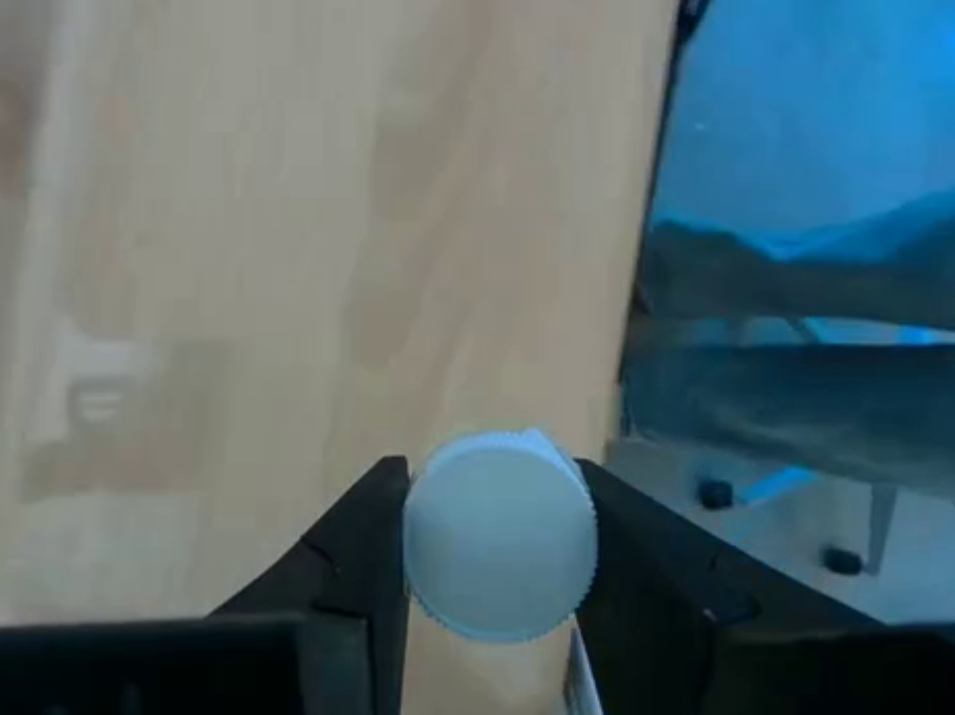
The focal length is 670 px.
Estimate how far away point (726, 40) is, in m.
1.323
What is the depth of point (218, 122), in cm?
20.0
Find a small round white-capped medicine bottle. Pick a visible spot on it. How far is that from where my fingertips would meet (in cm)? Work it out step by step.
Where the fingertips would meet: at (489, 495), depth: about 11.0 cm
Small round white-capped medicine bottle: at (499, 540), depth: about 8.7 cm
Forward = object depth - fingertip depth = 8.7 - 11.0 = -2.3 cm
Right of the fingertips: about -0.1 cm
Down from the fingertips: about 0.2 cm
Distance = sqrt(forward^2 + right^2 + down^2) = sqrt((-2.3)^2 + (-0.1)^2 + 0.2^2) = 2.3 cm
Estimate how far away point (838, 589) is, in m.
1.455
